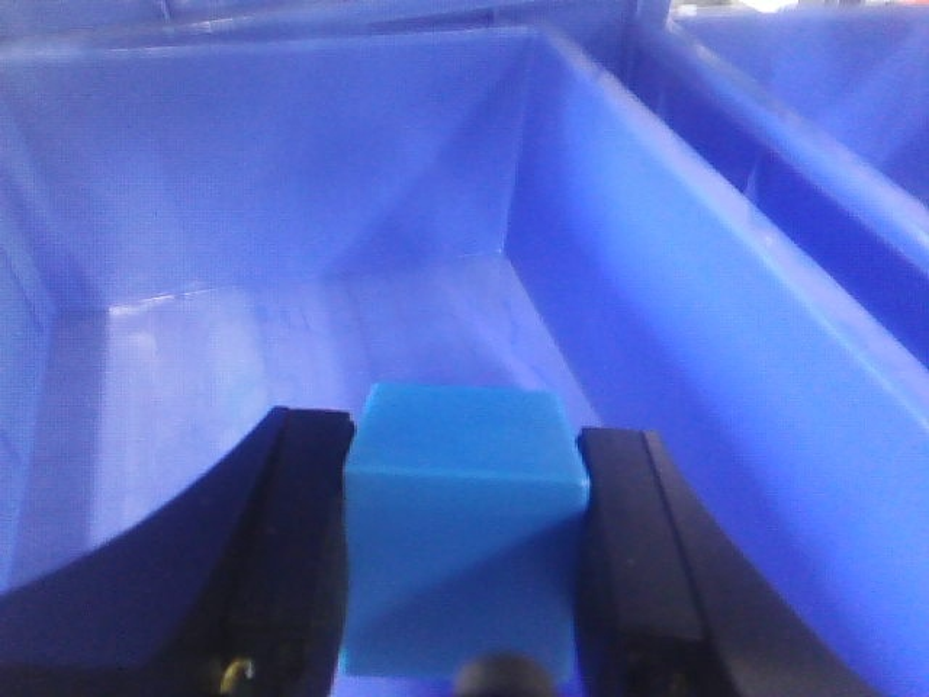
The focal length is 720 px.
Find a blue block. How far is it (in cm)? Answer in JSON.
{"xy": [466, 478], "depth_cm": 9.6}
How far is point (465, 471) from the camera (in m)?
0.10
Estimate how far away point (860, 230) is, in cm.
32.0
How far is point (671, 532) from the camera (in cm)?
8.5
